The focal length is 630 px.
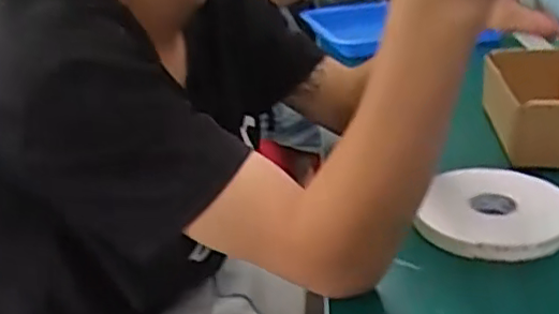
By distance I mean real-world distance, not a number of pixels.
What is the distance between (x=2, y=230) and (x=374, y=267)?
1.121 ft

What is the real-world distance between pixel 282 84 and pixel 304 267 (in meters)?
0.51

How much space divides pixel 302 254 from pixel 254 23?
336mm

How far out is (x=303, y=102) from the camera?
2.494 feet

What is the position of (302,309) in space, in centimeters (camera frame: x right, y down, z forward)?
(2.7, 18.4, 74.9)

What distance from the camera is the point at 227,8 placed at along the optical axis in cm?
64.2

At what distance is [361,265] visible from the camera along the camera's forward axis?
478 millimetres

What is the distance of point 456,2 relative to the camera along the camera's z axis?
0.35 metres

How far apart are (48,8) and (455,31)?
0.932 feet

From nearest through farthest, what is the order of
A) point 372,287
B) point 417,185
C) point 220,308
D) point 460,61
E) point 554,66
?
point 460,61 → point 417,185 → point 372,287 → point 220,308 → point 554,66

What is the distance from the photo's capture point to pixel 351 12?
1262 millimetres

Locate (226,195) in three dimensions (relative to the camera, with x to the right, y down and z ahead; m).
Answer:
(-0.038, 0.028, 0.450)

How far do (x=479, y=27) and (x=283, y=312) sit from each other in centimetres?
47.6

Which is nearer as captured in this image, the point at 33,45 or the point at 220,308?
the point at 33,45

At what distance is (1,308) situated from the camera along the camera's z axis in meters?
0.64

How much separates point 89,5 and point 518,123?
1.418 ft

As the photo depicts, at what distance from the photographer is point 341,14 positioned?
1271 mm

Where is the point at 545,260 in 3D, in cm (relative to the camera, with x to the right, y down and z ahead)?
(22.0, 8.6, 51.8)

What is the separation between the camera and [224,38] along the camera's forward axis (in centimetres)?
74.4

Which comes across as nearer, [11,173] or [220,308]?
[11,173]

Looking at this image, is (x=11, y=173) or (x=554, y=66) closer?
(x=11, y=173)

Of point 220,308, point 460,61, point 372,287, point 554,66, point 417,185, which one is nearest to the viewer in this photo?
point 460,61

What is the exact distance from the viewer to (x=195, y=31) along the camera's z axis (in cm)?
70.3
